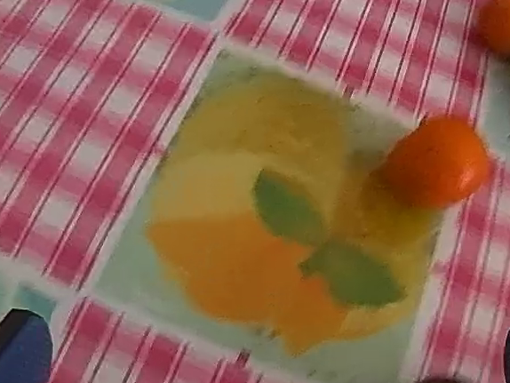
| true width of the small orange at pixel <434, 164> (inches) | 1.5 |
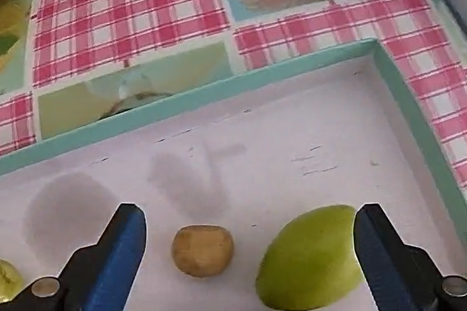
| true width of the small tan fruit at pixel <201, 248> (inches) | 1.0 |
